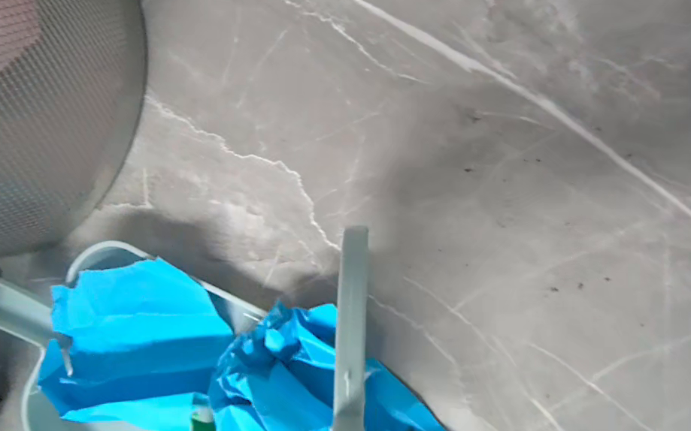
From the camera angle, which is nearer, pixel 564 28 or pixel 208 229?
pixel 564 28

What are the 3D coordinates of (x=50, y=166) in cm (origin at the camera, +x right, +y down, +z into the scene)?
(-16.7, -2.7, 28.2)

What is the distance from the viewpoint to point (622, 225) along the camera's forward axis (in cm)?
21.2

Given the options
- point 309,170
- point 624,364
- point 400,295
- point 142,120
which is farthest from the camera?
point 142,120

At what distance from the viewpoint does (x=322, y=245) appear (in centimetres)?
25.6

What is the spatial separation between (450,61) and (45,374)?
0.25 m

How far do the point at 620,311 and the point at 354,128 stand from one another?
139 mm

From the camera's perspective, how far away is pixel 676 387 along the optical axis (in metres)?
0.20

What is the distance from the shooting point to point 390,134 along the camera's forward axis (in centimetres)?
24.8

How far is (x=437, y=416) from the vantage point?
231 millimetres

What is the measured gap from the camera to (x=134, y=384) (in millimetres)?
248

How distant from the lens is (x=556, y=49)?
0.23 meters

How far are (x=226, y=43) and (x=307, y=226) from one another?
0.366ft

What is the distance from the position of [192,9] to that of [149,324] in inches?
6.74

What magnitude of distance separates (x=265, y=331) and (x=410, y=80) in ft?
0.43

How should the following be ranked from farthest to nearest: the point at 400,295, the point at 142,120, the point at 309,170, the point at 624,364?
the point at 142,120 → the point at 309,170 → the point at 400,295 → the point at 624,364

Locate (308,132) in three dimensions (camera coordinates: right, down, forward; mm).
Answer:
(-19, -41, 263)

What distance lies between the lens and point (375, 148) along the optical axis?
250mm

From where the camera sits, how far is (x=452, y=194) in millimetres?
236

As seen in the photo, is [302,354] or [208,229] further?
[208,229]

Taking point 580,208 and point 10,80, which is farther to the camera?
point 10,80

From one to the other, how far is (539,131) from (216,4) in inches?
7.50

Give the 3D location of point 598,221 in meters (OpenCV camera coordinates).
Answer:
(0.106, 0.002, 0.215)
